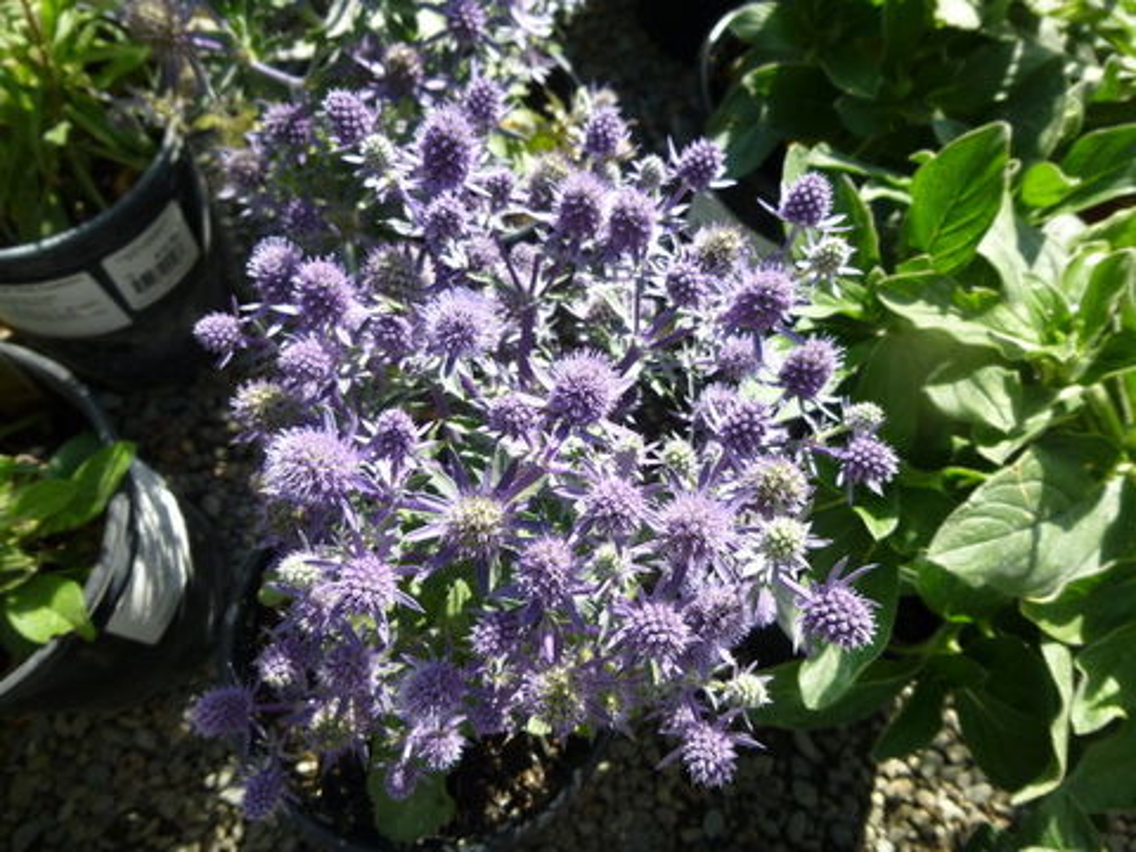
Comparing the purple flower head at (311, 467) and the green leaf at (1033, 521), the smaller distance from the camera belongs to the purple flower head.
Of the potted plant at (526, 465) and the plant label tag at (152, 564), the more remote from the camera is the plant label tag.
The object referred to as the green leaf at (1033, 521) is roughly 8.3 centimeters long.
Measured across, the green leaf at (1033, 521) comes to 4.7 centimeters.
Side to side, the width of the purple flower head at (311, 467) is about 2.9 centimeters.
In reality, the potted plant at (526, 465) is 26.7 centimeters wide.
